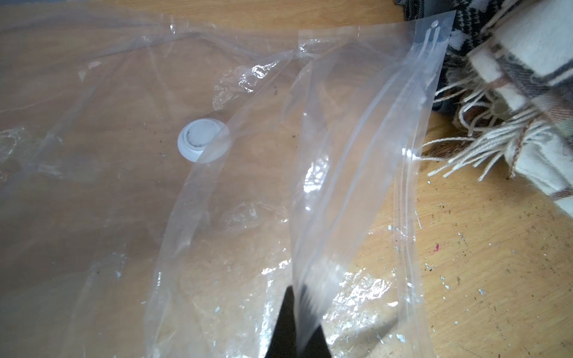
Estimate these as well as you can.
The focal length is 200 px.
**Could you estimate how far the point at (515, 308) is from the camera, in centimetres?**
Somewhere near 24.9 cm.

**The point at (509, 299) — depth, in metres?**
It's about 0.250 m away.

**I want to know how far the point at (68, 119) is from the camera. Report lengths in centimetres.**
22.7 cm.

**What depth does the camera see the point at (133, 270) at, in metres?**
Looks like 0.196 m.

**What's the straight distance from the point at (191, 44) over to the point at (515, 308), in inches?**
About 20.7 in, straight-line.

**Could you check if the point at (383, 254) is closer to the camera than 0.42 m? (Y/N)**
Y

